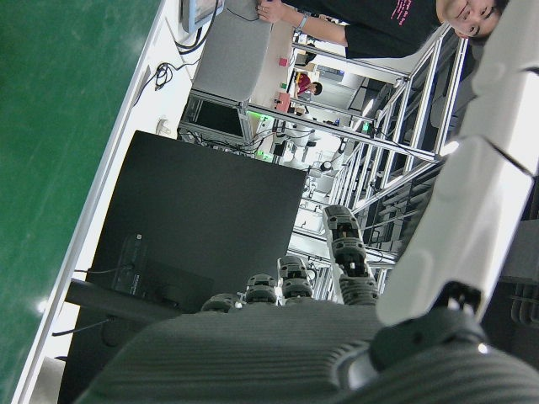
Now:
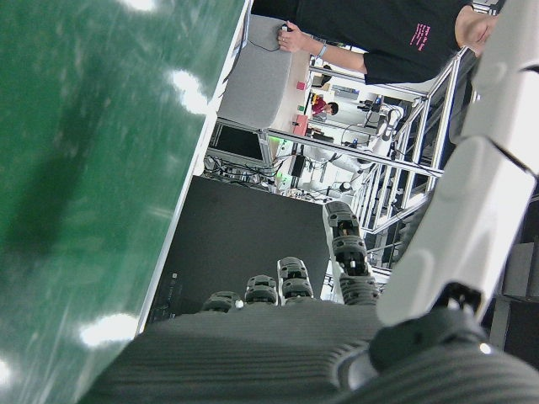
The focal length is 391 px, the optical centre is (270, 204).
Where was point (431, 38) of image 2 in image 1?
[412, 12]
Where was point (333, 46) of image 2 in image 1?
[313, 18]
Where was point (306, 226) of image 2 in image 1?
[273, 188]
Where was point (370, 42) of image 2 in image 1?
[351, 14]
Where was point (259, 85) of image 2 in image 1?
[238, 56]
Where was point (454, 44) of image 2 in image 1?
[434, 19]
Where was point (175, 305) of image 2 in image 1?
[140, 265]
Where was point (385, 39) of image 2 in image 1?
[366, 11]
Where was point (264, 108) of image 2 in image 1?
[242, 80]
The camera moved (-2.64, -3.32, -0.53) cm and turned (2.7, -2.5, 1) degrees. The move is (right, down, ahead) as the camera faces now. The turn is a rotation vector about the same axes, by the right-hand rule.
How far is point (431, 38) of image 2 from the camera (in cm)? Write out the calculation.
In image 1: (412, 12)
Lens distortion: small
Without the rotation = (412, 12) rotated by (-2.7, 2.5, -1) degrees = (425, 29)
Disparity in y = 29 - 38 = -9 px, too small to triangulate
Depth ≈ 151.5 cm
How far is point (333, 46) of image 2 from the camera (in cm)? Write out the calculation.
In image 1: (313, 18)
Lens distortion: small
Without the rotation = (313, 18) rotated by (-2.7, 2.5, -1) degrees = (326, 38)
Disparity in y = 38 - 46 = -8 px, too small to triangulate
Depth ≈ 158.1 cm
